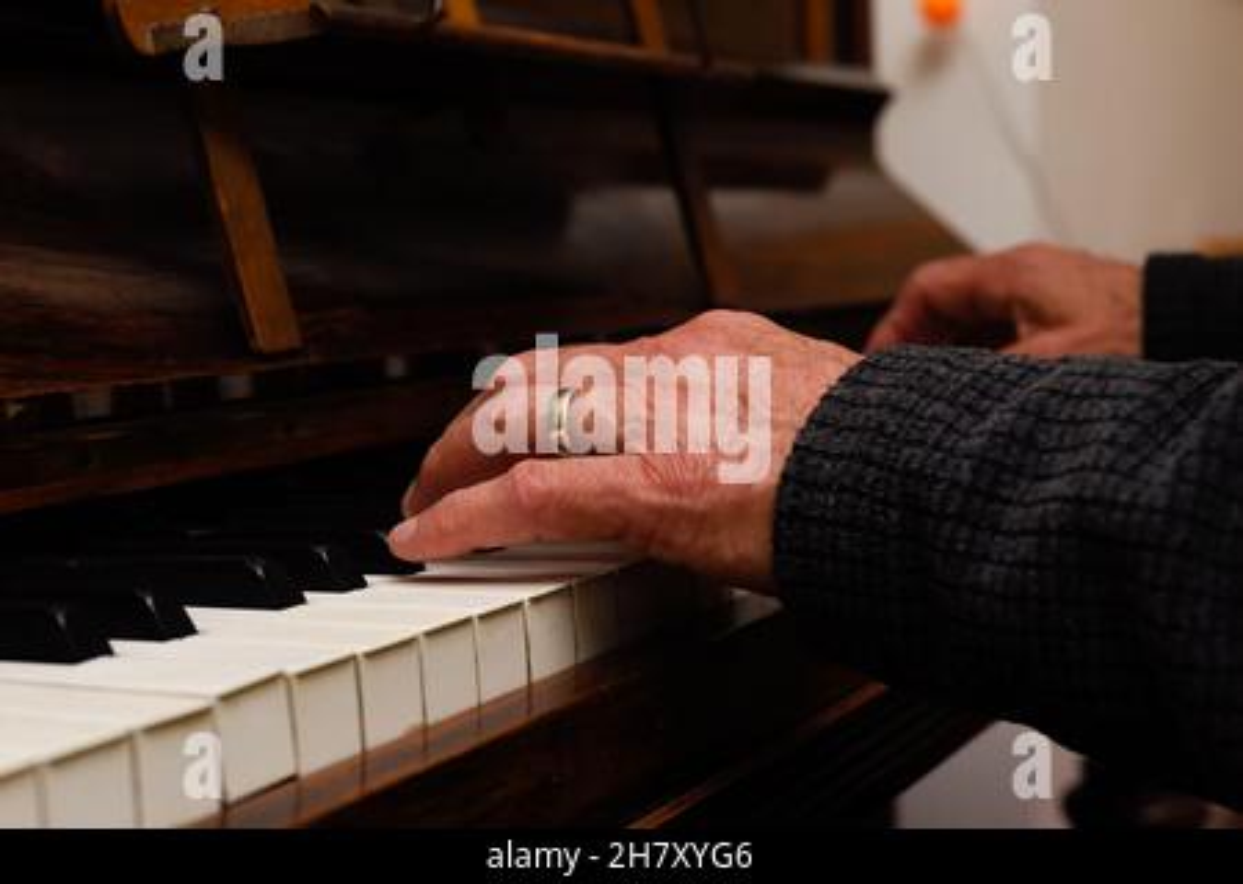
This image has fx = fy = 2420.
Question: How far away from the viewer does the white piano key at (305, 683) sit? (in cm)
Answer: 51.2 centimetres

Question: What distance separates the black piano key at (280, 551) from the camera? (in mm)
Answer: 606 millimetres

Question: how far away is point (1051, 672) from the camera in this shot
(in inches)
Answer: 22.3 inches

